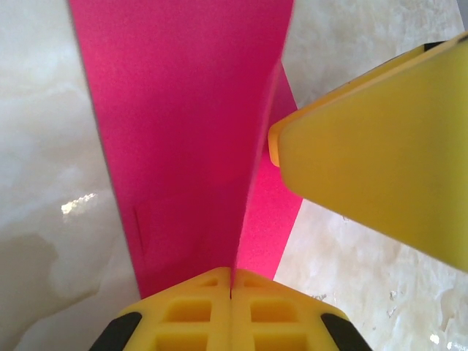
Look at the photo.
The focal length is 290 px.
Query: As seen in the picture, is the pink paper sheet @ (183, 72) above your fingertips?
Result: yes
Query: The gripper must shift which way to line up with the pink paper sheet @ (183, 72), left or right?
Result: left
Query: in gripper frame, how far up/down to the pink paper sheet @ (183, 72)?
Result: up: 6.0 cm
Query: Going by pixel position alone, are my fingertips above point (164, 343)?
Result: yes
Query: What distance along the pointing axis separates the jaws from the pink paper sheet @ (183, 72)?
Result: 4.9 cm
